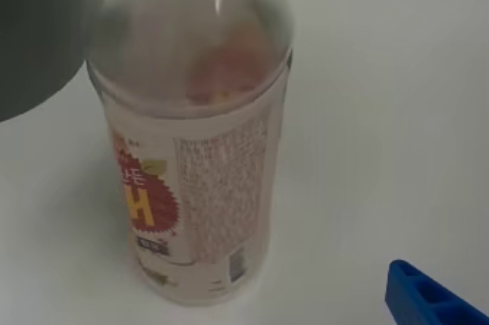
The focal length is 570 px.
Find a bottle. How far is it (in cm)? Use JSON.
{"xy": [188, 51], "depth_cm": 15.7}
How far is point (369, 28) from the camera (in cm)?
39.1
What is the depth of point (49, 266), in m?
0.290
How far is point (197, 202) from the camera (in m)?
0.202
